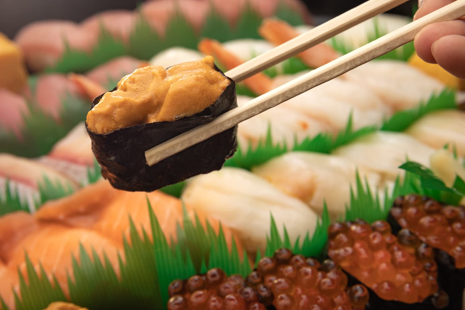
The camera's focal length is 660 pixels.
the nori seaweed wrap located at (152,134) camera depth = 8.1 inches.
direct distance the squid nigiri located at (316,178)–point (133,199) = 3.2 inches.
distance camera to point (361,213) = 10.9 inches.
